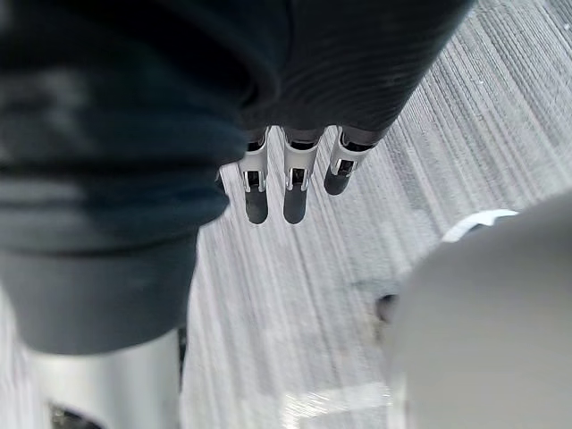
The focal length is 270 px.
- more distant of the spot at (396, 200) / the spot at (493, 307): The spot at (396, 200)
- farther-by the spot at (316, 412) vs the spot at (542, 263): 38 cm
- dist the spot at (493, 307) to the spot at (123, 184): 17 cm
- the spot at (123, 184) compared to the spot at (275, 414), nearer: The spot at (123, 184)
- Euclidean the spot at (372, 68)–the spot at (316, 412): 59 cm
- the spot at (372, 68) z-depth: 6 cm
